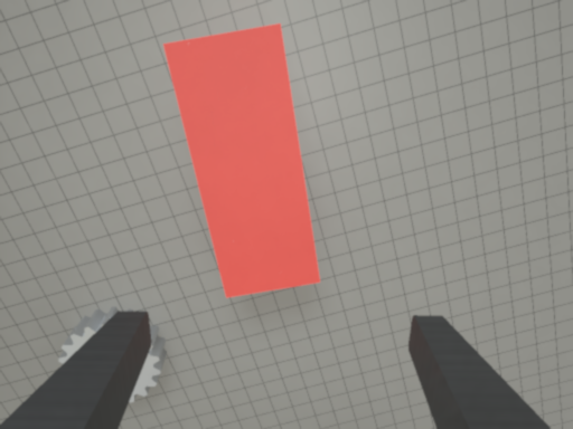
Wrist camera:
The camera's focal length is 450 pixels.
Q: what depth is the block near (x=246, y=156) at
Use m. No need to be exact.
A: 0.20 m
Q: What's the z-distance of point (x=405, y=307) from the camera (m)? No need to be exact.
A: 0.27 m
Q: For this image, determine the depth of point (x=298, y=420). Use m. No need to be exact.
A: 0.30 m
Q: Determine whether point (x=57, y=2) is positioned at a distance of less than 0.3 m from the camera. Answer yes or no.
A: yes
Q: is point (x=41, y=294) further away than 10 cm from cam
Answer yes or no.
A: yes
